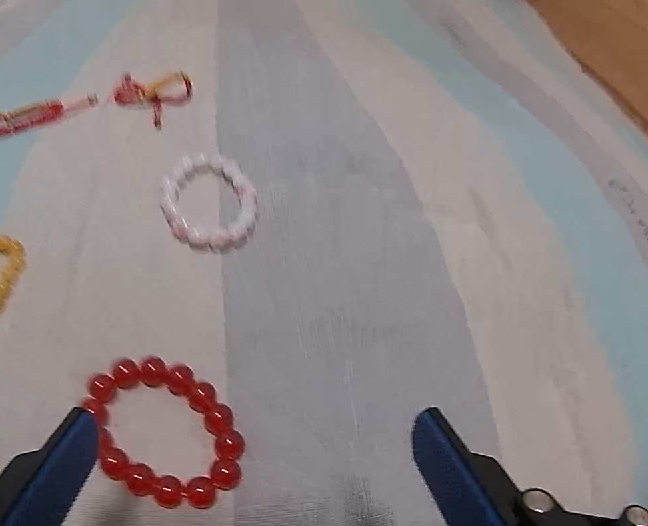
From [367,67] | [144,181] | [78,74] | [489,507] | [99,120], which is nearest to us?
[489,507]

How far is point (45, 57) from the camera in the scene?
0.38 metres

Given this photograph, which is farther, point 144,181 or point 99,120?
point 99,120

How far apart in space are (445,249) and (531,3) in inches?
53.11

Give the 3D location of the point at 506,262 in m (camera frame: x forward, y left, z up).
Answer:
(0.295, -0.141, 0.003)

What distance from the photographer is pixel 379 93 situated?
16.98 inches

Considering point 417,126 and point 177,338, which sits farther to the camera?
point 417,126

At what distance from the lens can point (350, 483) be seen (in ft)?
0.56

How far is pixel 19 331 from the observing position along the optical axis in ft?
0.56

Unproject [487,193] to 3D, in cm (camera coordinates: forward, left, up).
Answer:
(34.7, -14.8, 6.4)

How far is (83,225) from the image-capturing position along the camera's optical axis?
0.730 ft

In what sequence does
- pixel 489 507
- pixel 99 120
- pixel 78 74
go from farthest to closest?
pixel 78 74 → pixel 99 120 → pixel 489 507

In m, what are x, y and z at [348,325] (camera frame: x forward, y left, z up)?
(0.225, -0.014, -0.034)

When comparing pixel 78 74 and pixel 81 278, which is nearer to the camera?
pixel 81 278

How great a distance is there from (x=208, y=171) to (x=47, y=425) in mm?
194

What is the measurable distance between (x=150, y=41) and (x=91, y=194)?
316 mm

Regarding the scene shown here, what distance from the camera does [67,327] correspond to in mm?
181

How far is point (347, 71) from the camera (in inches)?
18.04

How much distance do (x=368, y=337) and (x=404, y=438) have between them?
5.9 cm

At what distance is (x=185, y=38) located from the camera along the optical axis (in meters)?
0.46

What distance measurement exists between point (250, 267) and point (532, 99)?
60.6cm

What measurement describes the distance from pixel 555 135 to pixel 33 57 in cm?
70.9

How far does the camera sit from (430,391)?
0.693ft
